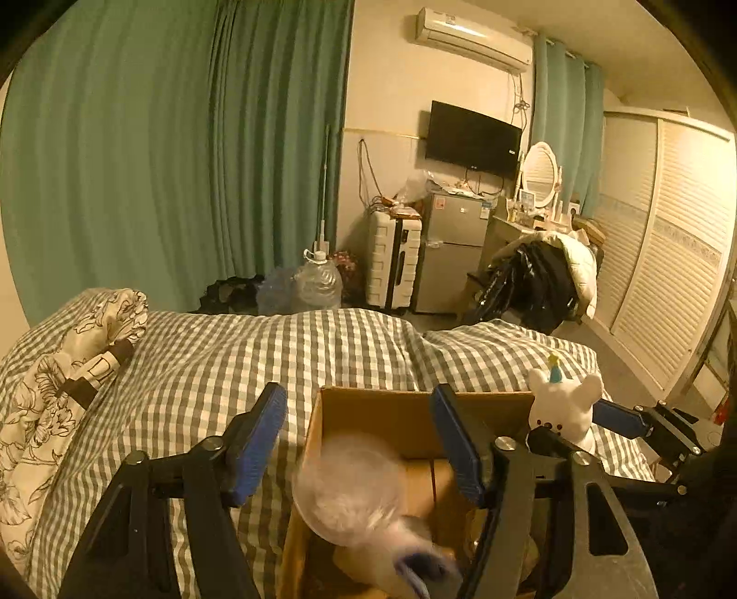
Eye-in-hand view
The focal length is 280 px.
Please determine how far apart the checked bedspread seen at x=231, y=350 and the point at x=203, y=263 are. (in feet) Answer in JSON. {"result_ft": 5.6}
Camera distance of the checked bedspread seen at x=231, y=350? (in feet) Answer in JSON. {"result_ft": 1.0}
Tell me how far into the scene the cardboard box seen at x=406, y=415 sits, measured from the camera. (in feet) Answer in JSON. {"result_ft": 0.7}
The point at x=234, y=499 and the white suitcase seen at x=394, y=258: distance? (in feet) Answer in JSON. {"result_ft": 5.3}
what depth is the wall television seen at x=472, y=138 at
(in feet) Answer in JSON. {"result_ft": 5.1}
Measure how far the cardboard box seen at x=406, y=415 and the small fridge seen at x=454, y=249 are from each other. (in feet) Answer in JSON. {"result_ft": 5.2}
